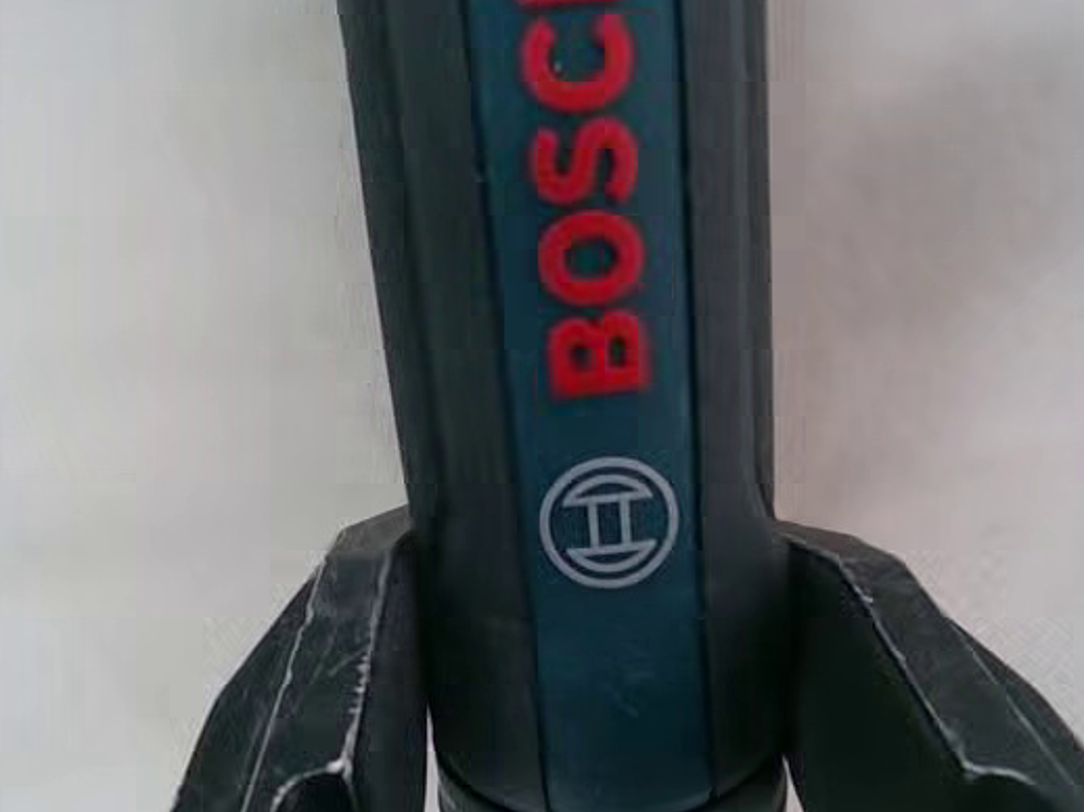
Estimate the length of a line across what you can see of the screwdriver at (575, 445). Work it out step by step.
True span ≈ 3.3 cm
Edges: (402, 452), (770, 438)
Apparent span = √((770 − 402)² + (452 − 438)²) = 368 px
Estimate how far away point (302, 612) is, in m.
0.072
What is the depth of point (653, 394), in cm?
6.7
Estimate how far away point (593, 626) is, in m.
0.073
